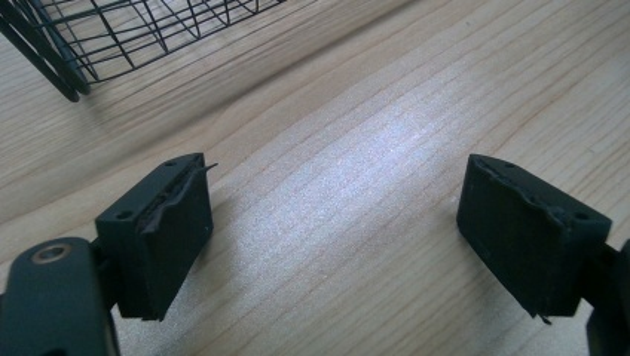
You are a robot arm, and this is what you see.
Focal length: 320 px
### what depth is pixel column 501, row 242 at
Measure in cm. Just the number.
7.4

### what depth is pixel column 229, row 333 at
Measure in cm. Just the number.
8.7

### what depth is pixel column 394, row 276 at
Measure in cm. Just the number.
9.4

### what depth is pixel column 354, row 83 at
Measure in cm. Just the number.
12.5

